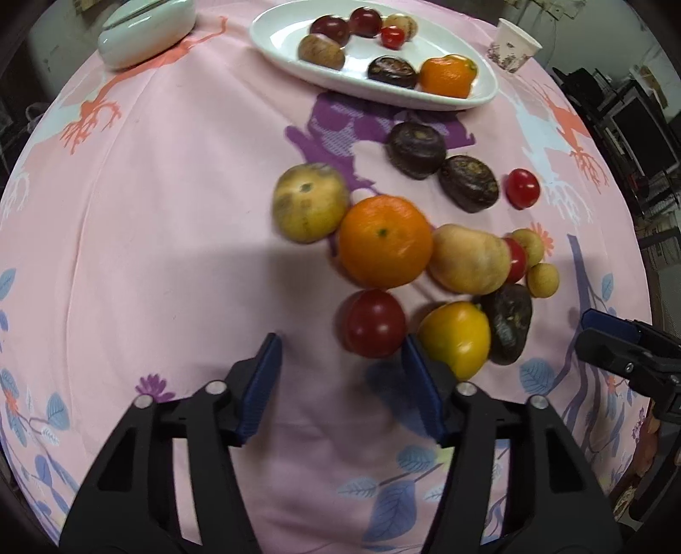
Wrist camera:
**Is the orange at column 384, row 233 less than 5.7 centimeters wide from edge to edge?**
yes

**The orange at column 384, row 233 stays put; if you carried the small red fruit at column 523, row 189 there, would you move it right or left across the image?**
left

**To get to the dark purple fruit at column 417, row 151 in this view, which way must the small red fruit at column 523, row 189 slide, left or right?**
left

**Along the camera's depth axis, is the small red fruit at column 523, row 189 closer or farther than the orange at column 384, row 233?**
farther

